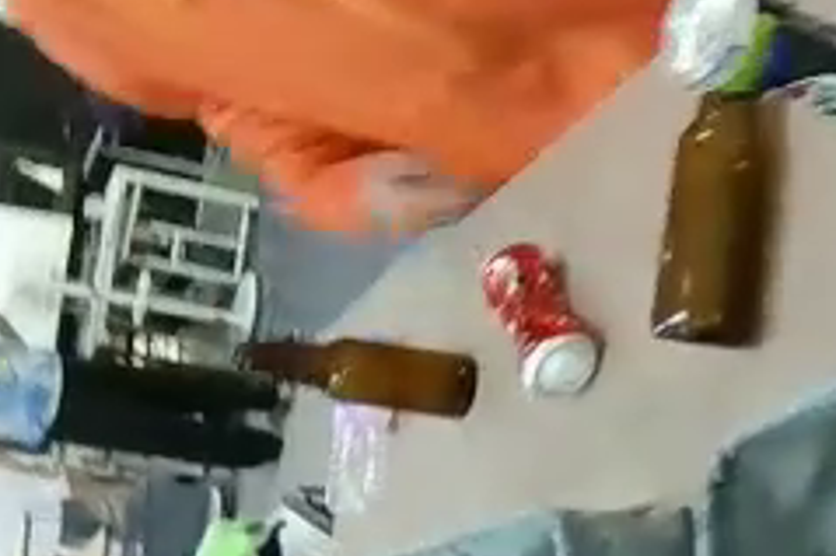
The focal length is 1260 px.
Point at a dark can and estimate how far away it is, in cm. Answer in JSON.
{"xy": [739, 40], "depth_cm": 52.2}
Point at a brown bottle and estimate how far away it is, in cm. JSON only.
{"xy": [722, 162], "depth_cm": 67.6}
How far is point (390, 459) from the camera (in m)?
1.126
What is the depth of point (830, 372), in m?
0.610
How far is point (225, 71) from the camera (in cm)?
96.8
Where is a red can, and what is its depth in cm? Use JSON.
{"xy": [561, 354], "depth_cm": 81.4}
